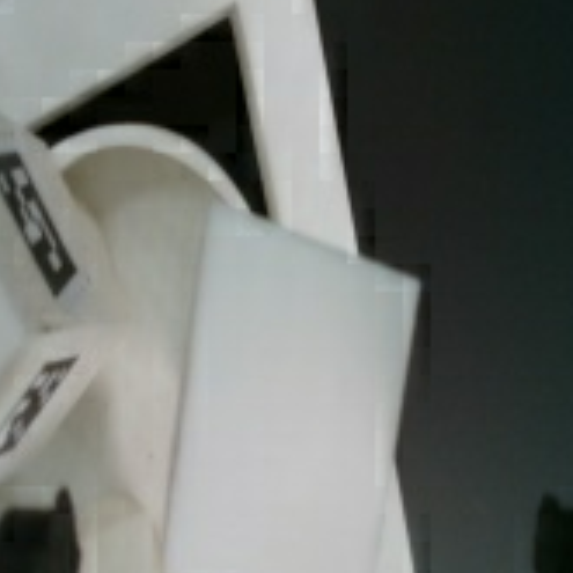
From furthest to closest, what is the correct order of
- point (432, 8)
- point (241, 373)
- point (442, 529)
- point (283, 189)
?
point (442, 529)
point (432, 8)
point (283, 189)
point (241, 373)

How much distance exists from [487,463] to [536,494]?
2.2 cm

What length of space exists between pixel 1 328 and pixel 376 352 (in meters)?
0.062

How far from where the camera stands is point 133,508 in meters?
0.171

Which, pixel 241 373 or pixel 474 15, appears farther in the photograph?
pixel 474 15

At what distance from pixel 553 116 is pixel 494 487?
0.082m

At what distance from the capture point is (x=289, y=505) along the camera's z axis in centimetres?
9.2

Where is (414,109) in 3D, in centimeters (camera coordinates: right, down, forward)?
(4.5, -3.5, 19.5)

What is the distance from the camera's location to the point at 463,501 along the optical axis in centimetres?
21.4

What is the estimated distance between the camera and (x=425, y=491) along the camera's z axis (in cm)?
21.1

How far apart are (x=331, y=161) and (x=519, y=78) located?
8.4 cm

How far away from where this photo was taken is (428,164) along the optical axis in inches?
7.79

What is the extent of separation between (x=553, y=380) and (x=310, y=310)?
162 mm

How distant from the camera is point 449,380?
0.208m

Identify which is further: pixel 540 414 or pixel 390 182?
pixel 540 414

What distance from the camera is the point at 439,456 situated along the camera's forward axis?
211 millimetres

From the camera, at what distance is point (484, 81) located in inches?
7.82

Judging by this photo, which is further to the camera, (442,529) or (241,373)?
(442,529)

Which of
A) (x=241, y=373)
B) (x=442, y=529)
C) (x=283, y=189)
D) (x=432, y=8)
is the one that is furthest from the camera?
(x=442, y=529)

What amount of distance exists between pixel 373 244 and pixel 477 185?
41 millimetres

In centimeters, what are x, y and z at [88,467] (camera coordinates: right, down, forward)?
(-6.4, 3.3, 17.7)

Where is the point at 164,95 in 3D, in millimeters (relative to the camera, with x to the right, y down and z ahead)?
(-40, -35, 178)

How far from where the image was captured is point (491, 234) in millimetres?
205
